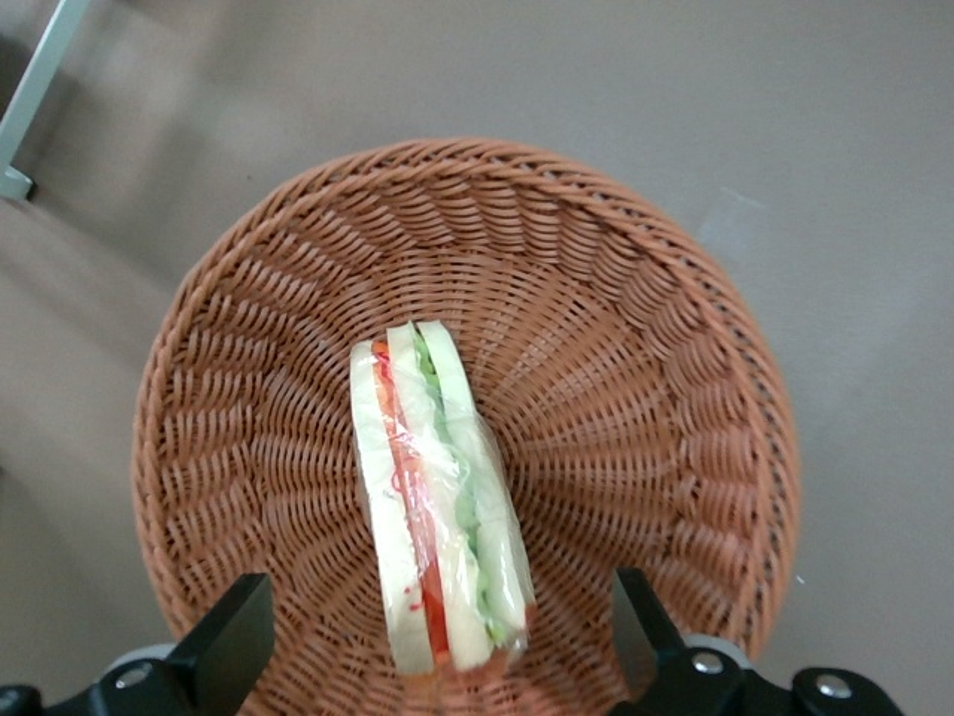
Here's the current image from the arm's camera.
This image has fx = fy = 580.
**How far is the round reddish-brown wicker basket seen at (643, 330) beyond where the jaws currently end, along the gripper axis?**
Roughly 5 in

**Is my end effector aligned on the round reddish-brown wicker basket seen at (643, 330) inside 1.6 in? Write 1 for yes and 0 for no.**
0

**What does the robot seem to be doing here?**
Picking up or placing a sandwich

**Please say distance from gripper finger tip until the sandwich seen at (431, 494).**
Roughly 2 in

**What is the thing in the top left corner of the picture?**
A pale bar, perhaps a furniture leg

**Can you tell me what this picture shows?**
A plastic-wrapped sandwich lies in a round woven basket on a grey surface, with two black gripper fingers at the bottom edge.

